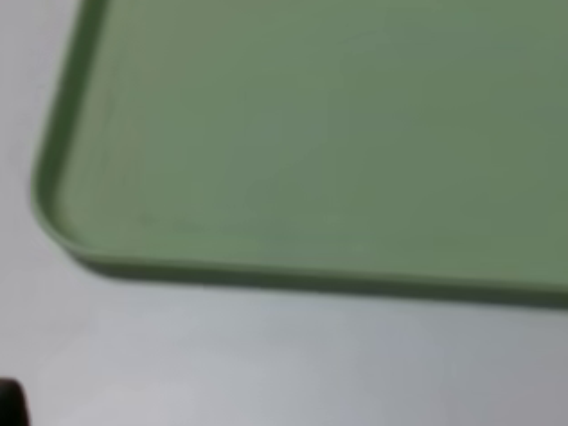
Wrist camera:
> Say the depth of point 204,310.
roughly 39.9 cm
> Tell me the distance from the camera to point 434,372.
roughly 37.3 cm
> Is it more than 70 cm from the camera to point 193,13? Write 1 for yes and 0 for no.
0
> Q: distance between point 42,151 and point 153,144?
roughly 4.2 cm
